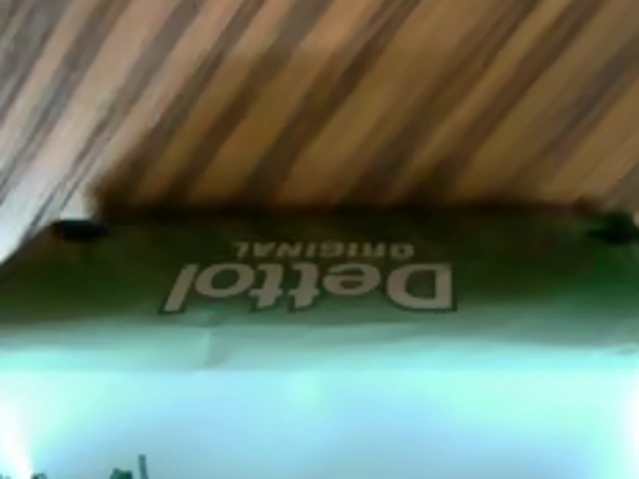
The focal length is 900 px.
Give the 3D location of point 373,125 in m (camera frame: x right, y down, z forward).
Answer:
(0.005, -0.010, 0.078)

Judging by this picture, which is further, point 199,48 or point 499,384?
point 199,48

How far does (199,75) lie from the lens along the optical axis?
7.9 centimetres

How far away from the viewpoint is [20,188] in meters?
0.09

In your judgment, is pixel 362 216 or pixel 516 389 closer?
pixel 516 389

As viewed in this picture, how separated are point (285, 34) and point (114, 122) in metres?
0.02

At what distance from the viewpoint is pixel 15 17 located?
0.08 metres

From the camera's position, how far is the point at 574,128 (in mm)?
75

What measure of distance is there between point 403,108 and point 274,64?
1.2 centimetres

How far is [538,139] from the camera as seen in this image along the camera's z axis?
0.08 metres

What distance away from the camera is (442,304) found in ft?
0.20

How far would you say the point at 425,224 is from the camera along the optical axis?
0.08m

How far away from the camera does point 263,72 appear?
7.8 cm

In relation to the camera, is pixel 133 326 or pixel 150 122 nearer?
pixel 133 326

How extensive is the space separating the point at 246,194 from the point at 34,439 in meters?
0.03

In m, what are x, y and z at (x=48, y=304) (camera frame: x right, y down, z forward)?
(-0.019, 0.005, 0.064)

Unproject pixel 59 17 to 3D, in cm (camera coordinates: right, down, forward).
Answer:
(-2.3, -1.9, 7.9)

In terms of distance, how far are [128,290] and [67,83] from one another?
2.5 centimetres

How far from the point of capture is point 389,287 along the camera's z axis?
6.4 cm

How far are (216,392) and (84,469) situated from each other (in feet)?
0.04
